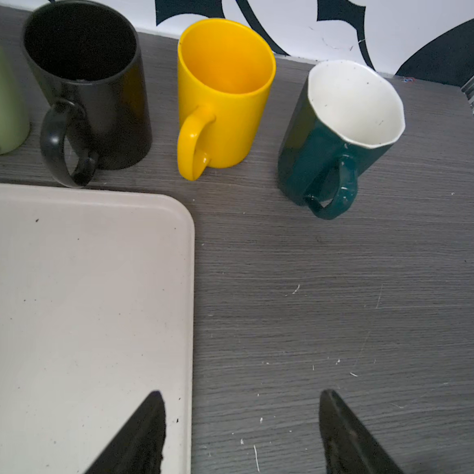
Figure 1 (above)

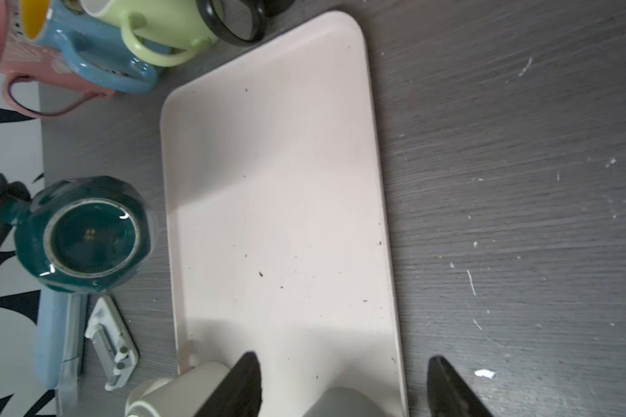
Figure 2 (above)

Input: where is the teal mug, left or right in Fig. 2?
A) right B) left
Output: B
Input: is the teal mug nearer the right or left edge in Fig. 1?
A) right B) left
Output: A
